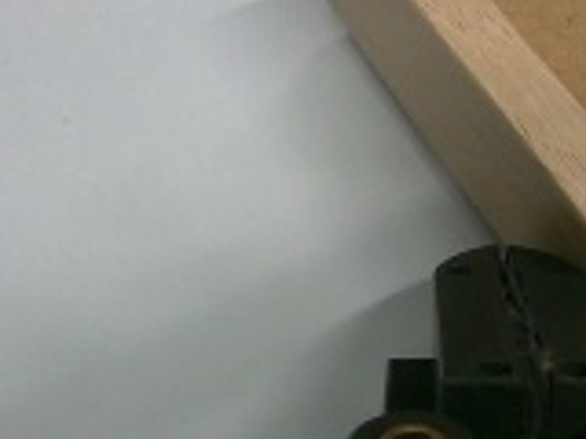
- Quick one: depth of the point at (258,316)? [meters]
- Roughly 0.114 meters
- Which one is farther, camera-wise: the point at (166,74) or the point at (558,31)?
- The point at (166,74)
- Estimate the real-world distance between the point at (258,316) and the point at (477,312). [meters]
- Roughly 0.046 meters
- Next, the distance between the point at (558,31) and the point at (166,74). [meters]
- Roughly 0.066 meters
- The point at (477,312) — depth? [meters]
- Roughly 0.074 meters
